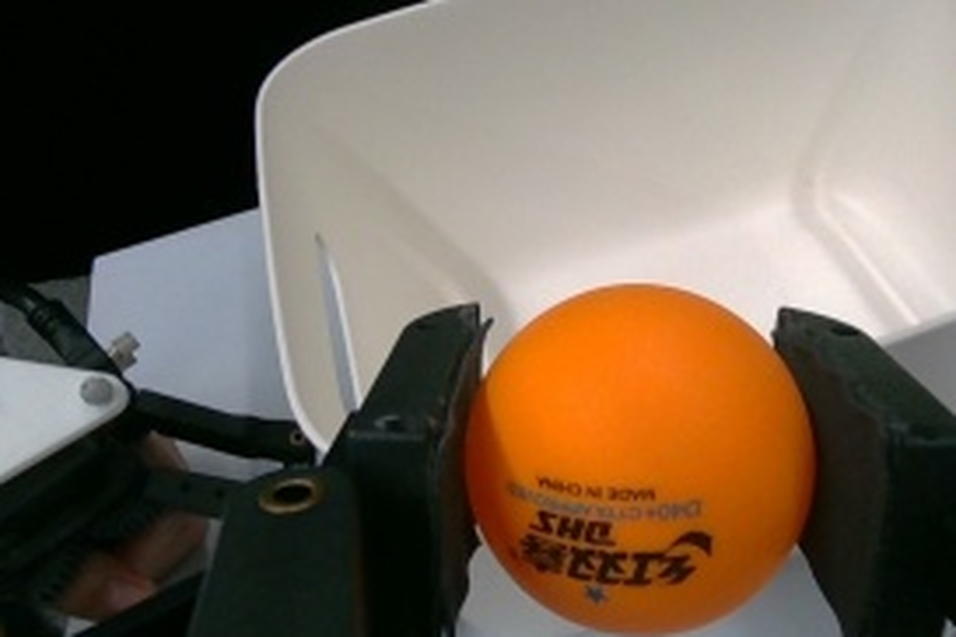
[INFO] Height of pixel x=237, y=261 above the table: 0.000 metres
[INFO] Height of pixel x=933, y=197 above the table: 0.039 metres
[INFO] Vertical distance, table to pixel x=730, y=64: 0.087 metres
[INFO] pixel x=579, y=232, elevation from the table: 0.023 metres
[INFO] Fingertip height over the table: 0.191 metres
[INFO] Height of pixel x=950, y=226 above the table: 0.035 metres
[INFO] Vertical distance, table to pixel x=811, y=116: 0.050 metres
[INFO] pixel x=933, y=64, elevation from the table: 0.088 metres
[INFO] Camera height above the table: 0.285 metres
